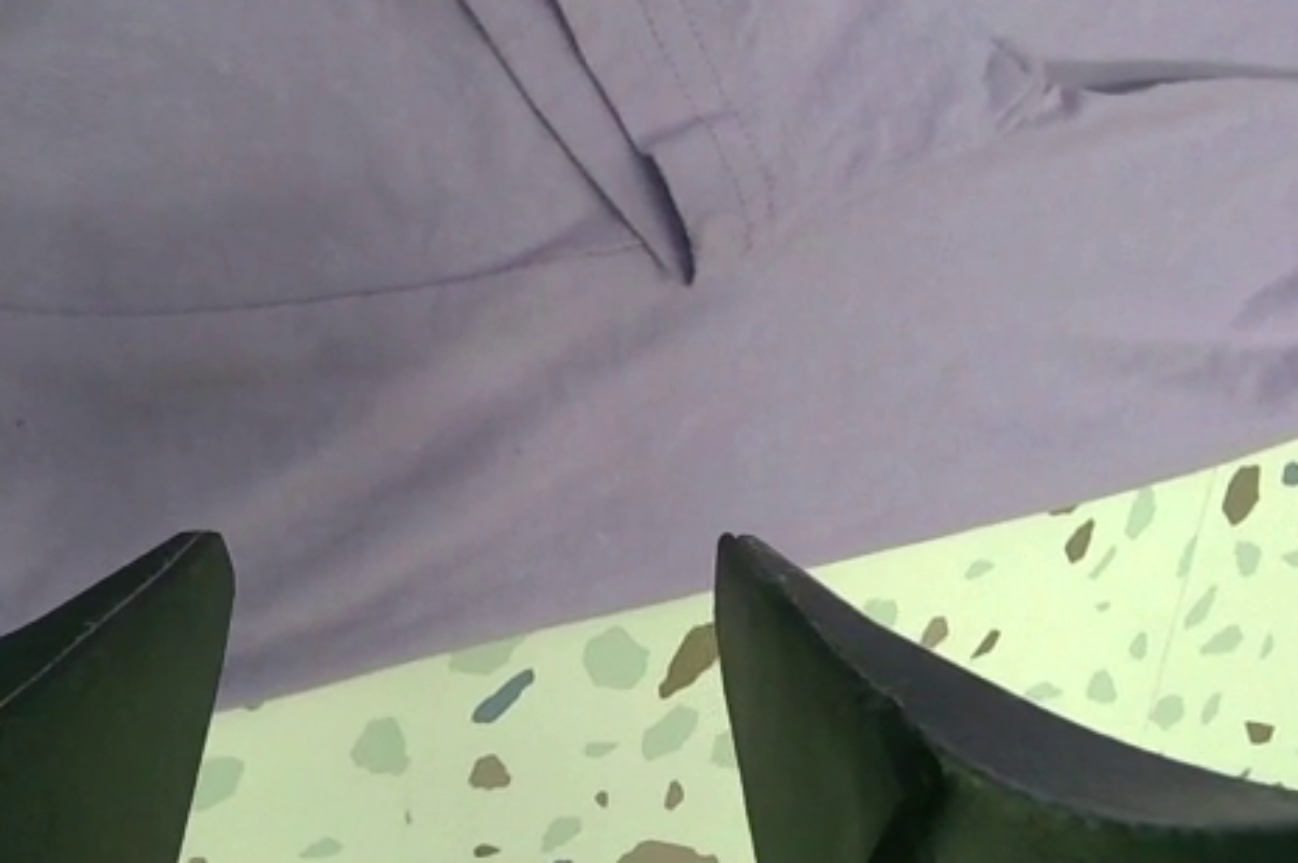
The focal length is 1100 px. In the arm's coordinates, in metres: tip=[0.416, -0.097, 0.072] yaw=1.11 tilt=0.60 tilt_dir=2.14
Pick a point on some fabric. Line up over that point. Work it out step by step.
Fabric: pixel (346, 91)
Going straight down, the gripper lands at: (370, 403)
Gap right in the picture ≈ -0.002 m
Gap up in the picture ≈ 0.056 m
Picture right, in the arm's axes = (cos(yaw), sin(yaw)) = (cos(1.11), sin(1.11)) = (0.445, 0.896)
Picture up, in the arm's axes = (-sin(yaw), cos(yaw)) = (-0.896, 0.445)
Move = gap right × picture right + gap up × picture up = -0.002 × (0.445, 0.896) + 0.056 × (-0.896, 0.445) = (-0.051, 0.023) m
New position = tip + move = (0.416, -0.097) + (-0.051, 0.023) = (0.365, -0.074) m
Distance to move = √((-0.051)² + 0.023²) = 0.056 m
Lined up already (within 0.02 m)? 0.056 ≥ 0.02, so no
